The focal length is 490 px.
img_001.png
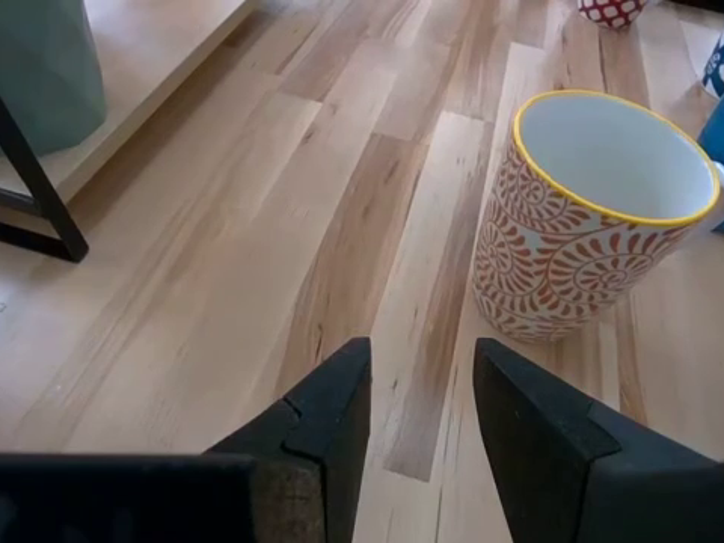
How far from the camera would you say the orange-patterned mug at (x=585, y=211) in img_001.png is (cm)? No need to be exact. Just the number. 18
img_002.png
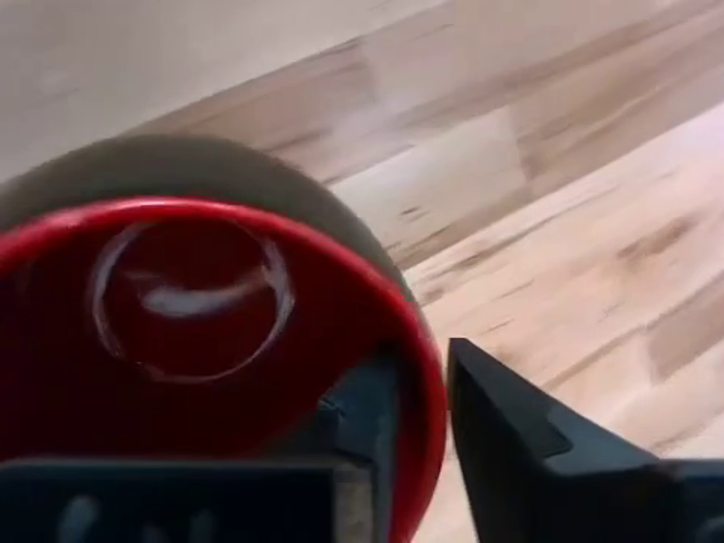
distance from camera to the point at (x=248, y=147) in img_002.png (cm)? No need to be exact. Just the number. 17
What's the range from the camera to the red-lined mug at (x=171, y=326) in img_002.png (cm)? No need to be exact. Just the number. 17
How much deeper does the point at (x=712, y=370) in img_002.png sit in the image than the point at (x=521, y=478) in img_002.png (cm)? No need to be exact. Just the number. 22
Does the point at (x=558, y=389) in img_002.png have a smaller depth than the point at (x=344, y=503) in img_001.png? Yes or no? no
